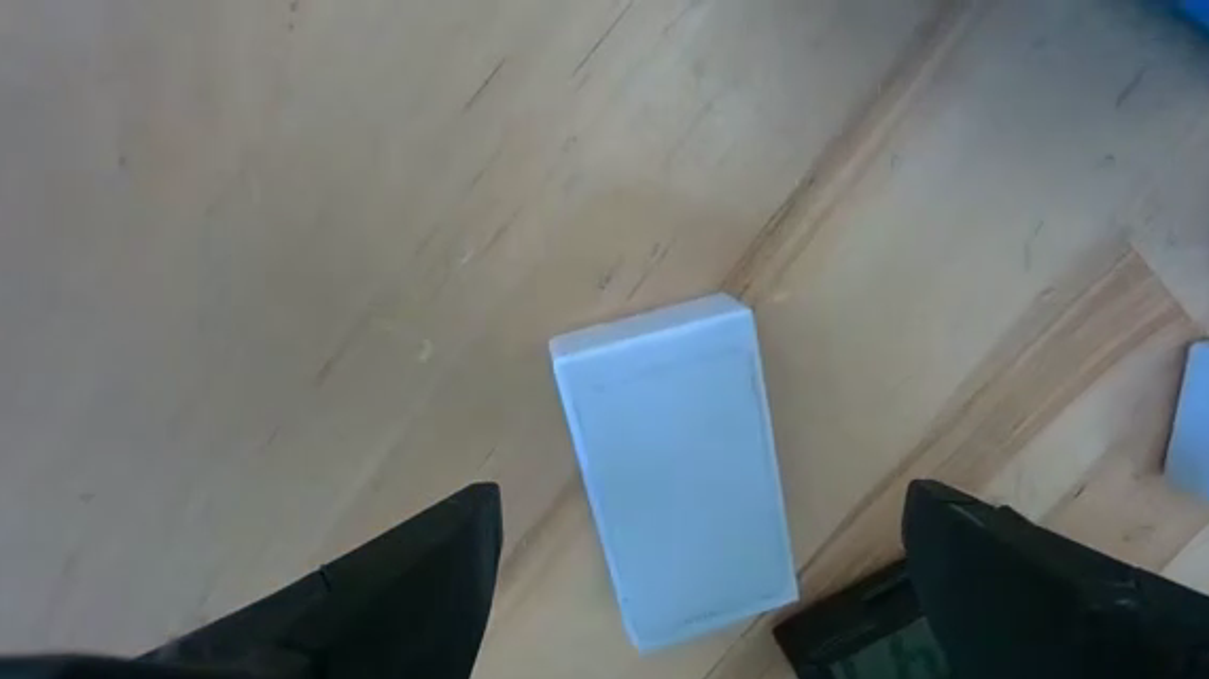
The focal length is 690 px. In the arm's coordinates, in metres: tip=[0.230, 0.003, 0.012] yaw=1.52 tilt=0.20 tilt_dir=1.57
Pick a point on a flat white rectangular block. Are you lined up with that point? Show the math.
Flat white rectangular block: pixel (673, 493)
Going straight down, the gripper lands at: (691, 479)
Offset right in the image ~ -0.004 m
Offset up in the image ~ -0.002 m
Image right, in the arm's axes = (cos(yaw), sin(yaw)) = (cos(1.52), sin(1.52)) = (0.051, 0.999)
Image up, in the arm's axes = (-sin(yaw), cos(yaw)) = (-0.999, 0.051)
Move = offset right * image right + offset up * image up = -0.004 * (0.051, 0.999) + (-0.002) * (-0.999, 0.051) = (0.002, -0.004) m
New position = tip + move = (0.230, 0.003) + (0.002, -0.004) = (0.232, -0.001) m
Length of the move = sqrt(0.002**2 + (-0.004)**2) = 0.004 m
Lined up (within 0.02 m)? 0.004 < 0.02, so yes
